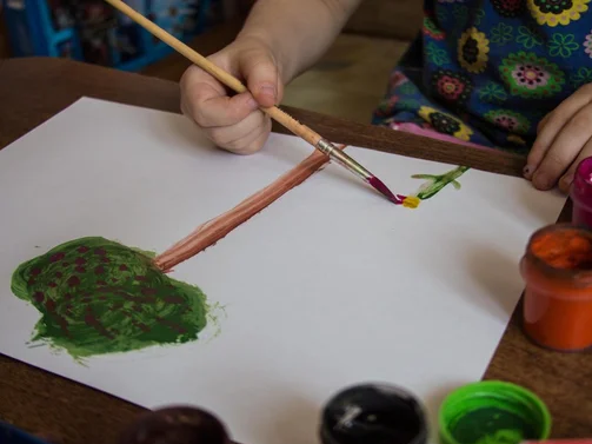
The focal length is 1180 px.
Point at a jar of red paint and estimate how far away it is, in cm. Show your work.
Position in the image: (567, 286)
Opposite edges: (559, 350), (576, 226)
Size in pixels = √((576 − 559)² + (350 − 226)²) = 125 px
Actual size ≈ 5.6 cm
Distance from the camera = focal length × actual size ÷ size in pixels = 1180 × 5.6 ÷ 125 = 52.9 cm
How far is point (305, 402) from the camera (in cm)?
52.5
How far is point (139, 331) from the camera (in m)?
0.565
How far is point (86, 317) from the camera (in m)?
0.575
